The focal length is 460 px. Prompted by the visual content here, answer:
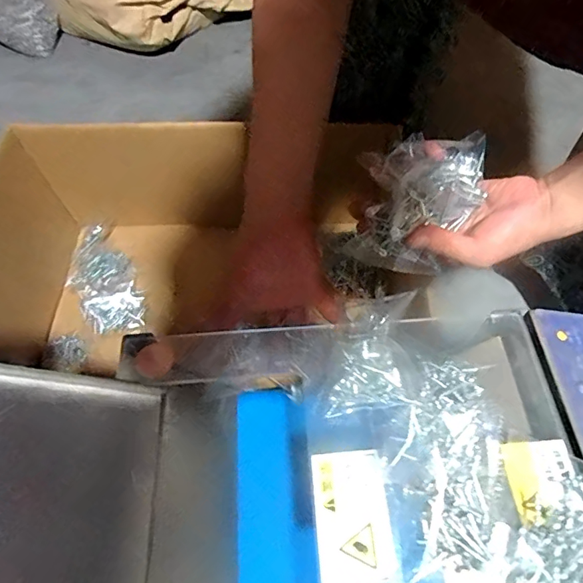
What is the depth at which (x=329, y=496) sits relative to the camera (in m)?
0.263

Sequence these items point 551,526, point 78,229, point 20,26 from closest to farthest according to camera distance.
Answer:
point 551,526 < point 78,229 < point 20,26

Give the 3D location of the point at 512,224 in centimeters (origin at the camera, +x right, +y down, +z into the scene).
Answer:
(17.7, -5.4, 36.0)

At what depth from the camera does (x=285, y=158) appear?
0.400 m

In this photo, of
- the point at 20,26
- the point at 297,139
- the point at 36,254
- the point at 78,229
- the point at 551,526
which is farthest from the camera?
the point at 20,26

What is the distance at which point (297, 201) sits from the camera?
1.346ft

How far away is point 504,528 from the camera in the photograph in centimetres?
23.6

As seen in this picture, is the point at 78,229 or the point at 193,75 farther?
the point at 193,75

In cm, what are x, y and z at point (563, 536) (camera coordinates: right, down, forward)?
(14.8, 13.3, 24.2)

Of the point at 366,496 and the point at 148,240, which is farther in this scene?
the point at 148,240

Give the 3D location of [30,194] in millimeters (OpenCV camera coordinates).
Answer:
(-369, -138, 673)

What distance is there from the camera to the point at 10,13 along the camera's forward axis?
1039mm

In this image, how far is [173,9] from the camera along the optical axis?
103.5 centimetres

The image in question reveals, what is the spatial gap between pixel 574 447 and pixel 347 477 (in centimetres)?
14.1

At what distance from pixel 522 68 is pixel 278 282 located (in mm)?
1005

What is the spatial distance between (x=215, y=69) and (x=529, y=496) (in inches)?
43.18

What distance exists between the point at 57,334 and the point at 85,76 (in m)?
0.699

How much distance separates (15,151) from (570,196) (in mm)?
656

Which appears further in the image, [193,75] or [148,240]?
[193,75]

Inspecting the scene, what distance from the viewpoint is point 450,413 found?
272mm

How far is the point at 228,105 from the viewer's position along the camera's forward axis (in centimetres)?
103.7

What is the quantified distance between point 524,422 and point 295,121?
0.968 feet

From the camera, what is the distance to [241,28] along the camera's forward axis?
1138 mm
